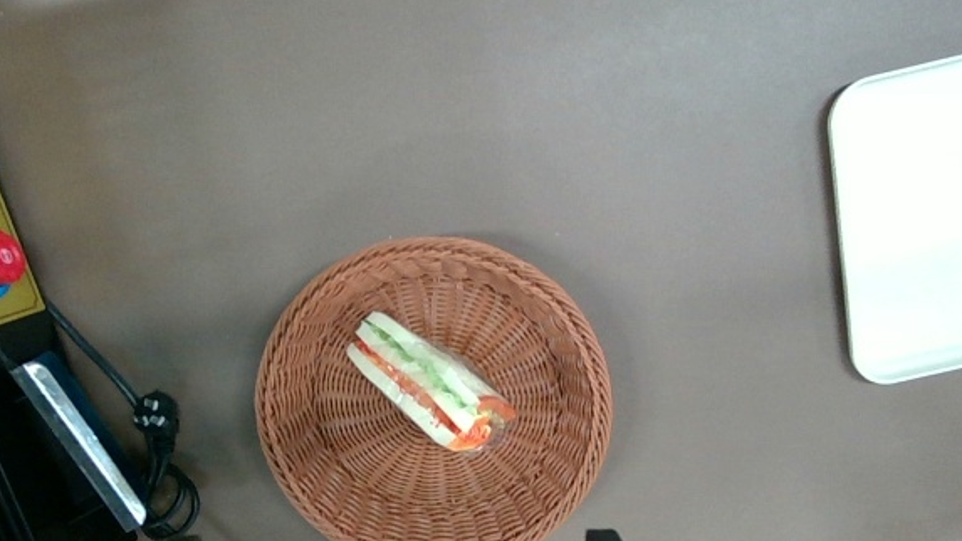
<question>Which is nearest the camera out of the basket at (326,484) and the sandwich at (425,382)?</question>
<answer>Between the basket at (326,484) and the sandwich at (425,382), the one closer to the camera is the sandwich.</answer>
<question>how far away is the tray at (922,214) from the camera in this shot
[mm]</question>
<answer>The distance from the camera to the tray at (922,214) is 548 millimeters.</answer>
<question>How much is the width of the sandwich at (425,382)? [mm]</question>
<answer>The width of the sandwich at (425,382) is 54 millimeters.</answer>
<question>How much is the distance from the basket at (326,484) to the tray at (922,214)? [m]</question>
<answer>The straight-line distance between the basket at (326,484) and the tray at (922,214) is 0.563 meters.</answer>
